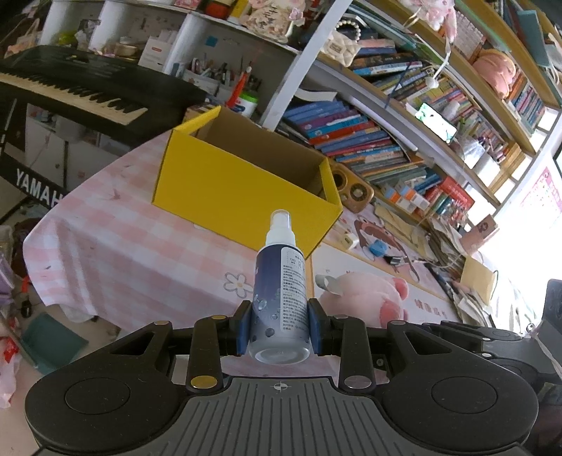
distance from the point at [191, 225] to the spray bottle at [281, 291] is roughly 0.248 meters
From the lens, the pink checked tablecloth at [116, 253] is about 0.256 meters away.
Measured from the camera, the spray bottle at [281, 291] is 0.136 meters away.
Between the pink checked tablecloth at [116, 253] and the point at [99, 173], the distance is 0.159 meters.
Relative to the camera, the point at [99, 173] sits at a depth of 0.317 meters.
